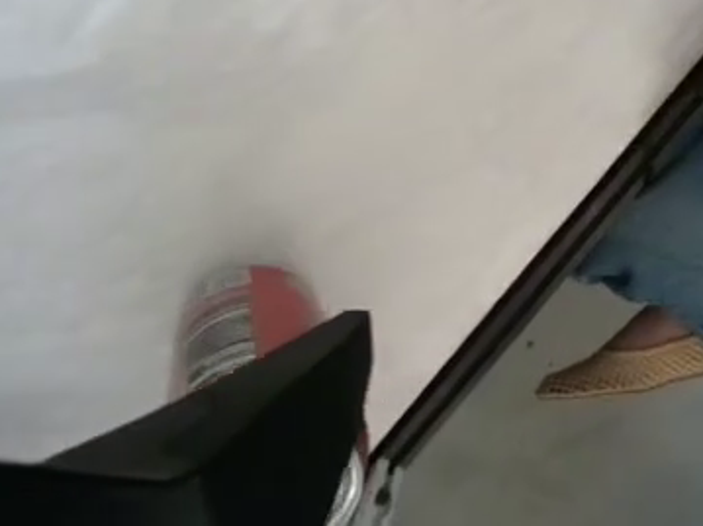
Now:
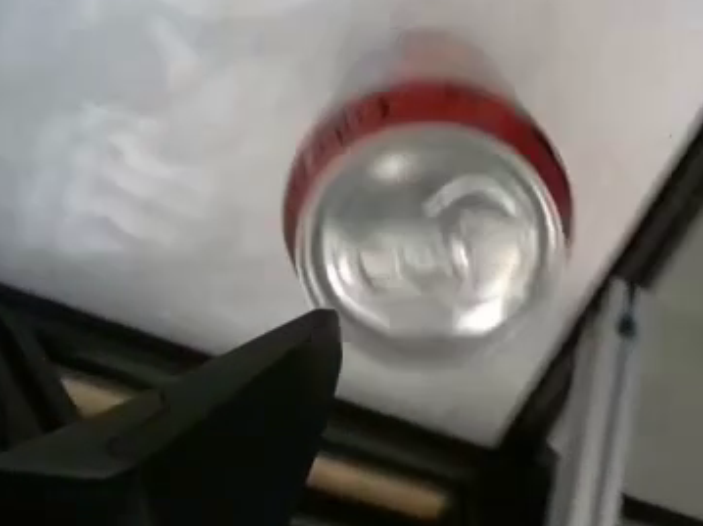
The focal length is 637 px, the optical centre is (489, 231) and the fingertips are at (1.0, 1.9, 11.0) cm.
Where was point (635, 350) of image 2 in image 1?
[388, 518]
